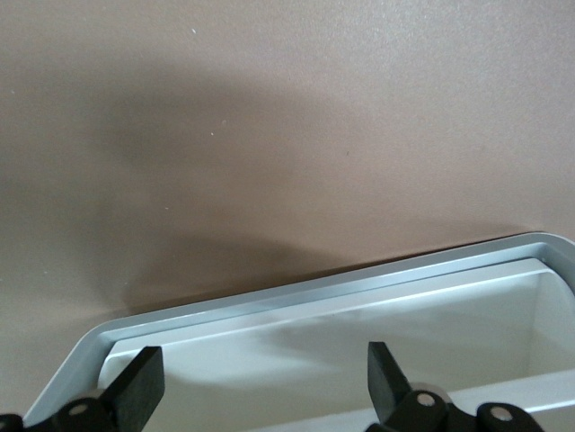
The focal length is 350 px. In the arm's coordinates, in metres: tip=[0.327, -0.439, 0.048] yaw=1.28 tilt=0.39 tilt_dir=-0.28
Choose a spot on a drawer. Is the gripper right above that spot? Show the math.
Drawer: at (314, 296)
Spot straight below the gripper: (271, 293)
Gap right in the picture ≈ 0.025 m
Gap up in the picture ≈ -0.001 m
Picture right, in the arm's axes = (cos(yaw), sin(yaw)) = (cos(1.28), sin(1.28)) = (0.287, 0.958)
Picture up, in the arm's axes = (-sin(yaw), cos(yaw)) = (-0.958, 0.287)
Move = gap right * picture right + gap up * picture up = 0.025 * (0.287, 0.958) + (-0.001) * (-0.958, 0.287) = (0.008, 0.024) m
New position = tip + move = (0.327, -0.439) + (0.008, 0.024) = (0.335, -0.415) m
Distance to move = sqrt(0.008^2 + 0.024^2) = 0.025 m
Lined up (within 0.02 m)? 0.025 >= 0.02, so no
